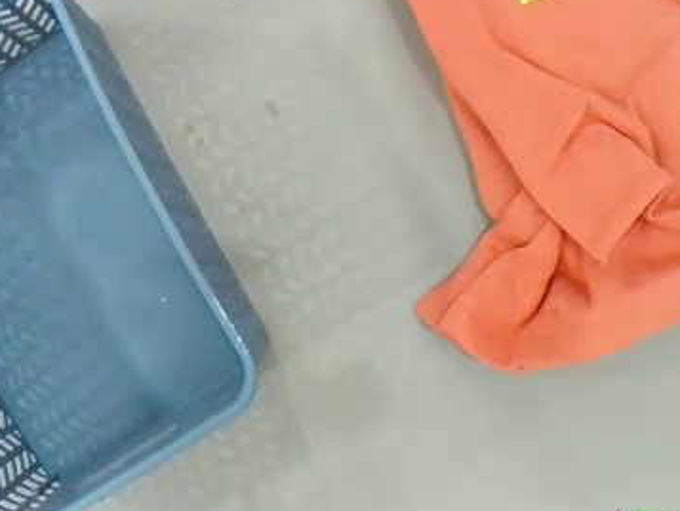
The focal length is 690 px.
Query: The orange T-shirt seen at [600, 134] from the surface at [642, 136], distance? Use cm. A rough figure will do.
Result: About 3 cm.
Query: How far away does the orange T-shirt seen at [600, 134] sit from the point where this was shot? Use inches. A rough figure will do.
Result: About 15 in.
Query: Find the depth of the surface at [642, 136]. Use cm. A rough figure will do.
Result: About 39 cm.
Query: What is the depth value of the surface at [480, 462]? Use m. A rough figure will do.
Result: About 0.46 m.
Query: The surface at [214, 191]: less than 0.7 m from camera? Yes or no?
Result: Yes.
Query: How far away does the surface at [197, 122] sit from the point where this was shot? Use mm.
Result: About 465 mm.
